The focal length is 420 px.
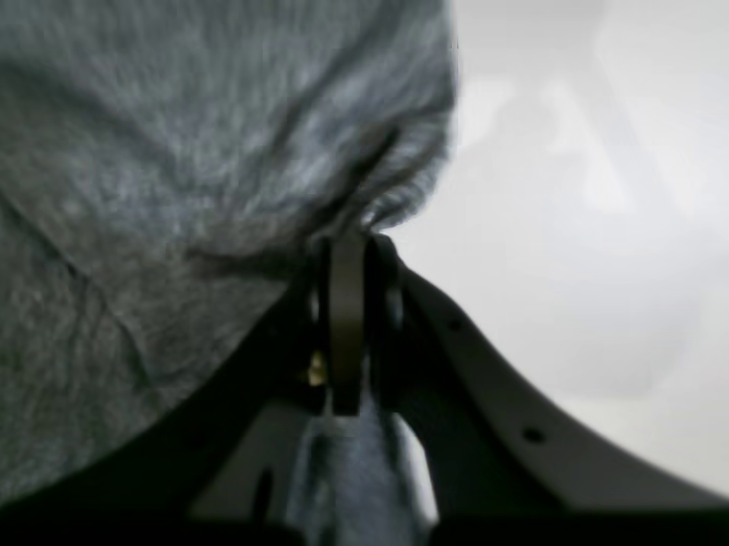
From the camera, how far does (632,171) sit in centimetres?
14.9

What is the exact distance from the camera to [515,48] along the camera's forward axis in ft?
0.439

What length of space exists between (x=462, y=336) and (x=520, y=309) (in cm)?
9.9

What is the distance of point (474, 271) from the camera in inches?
6.24

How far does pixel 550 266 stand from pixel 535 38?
7.9 cm

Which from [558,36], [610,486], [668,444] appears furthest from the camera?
[668,444]

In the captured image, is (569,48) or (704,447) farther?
(704,447)

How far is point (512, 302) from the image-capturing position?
16.4cm

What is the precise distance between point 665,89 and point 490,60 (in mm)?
62

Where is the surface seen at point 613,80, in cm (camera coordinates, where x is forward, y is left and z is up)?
(13.9, -8.3, 6.4)

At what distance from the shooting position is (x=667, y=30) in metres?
0.134

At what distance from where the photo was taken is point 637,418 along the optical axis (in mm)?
186

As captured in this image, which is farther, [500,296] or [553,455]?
[500,296]

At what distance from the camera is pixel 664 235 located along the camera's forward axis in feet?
0.517

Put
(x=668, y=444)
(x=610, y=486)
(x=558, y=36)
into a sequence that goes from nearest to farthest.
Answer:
(x=610, y=486)
(x=558, y=36)
(x=668, y=444)

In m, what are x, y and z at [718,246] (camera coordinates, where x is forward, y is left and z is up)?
(0.160, -0.137, 0.010)

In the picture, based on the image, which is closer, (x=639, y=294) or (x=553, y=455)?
(x=553, y=455)

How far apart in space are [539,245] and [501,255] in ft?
0.048

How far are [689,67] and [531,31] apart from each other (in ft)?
0.184

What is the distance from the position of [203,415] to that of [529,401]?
48 mm

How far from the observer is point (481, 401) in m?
0.061

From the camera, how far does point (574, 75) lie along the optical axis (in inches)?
5.41

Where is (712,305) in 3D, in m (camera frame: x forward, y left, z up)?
(0.169, -0.142, -0.013)
